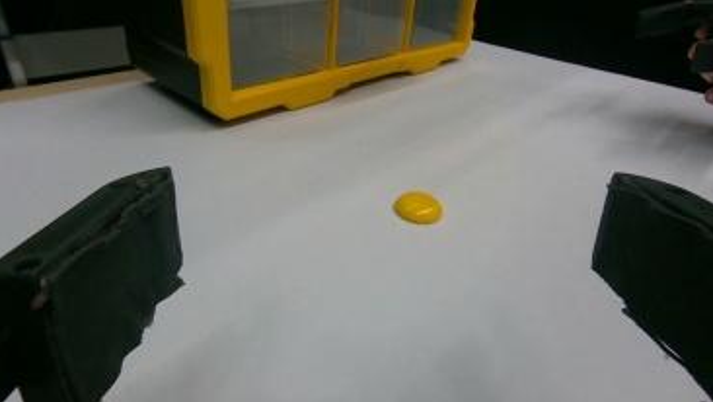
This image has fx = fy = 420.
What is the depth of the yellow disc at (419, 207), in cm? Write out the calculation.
Physical size: about 2.9 cm
Endpoints: (394, 207), (441, 207)
Apparent size = 441 - 394 = 47 px
Depth = focal length * physical size / apparent size = 420 * 2.9 / 47 = 25.9 cm
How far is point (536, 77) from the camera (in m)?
0.542
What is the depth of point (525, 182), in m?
0.302
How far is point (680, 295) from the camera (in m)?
0.072
